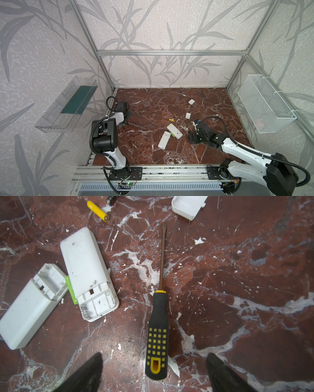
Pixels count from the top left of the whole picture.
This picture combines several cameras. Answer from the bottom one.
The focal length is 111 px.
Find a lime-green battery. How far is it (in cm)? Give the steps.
Pixel: (71, 290)
Endpoints: (66, 276), (76, 304)
Size in pixels = √((76 − 66)² + (304 − 276)²) = 30 px
True size ≈ 4.4 cm
Depth = focal length × true size / size in pixels = 111 × 4.4 / 30 = 16.3 cm
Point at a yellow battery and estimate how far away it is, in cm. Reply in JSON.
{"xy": [98, 211], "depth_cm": 17.6}
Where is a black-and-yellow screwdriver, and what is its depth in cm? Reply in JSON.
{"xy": [158, 331], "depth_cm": 12.2}
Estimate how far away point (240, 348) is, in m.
0.131
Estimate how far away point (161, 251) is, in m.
0.159
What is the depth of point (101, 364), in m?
0.091
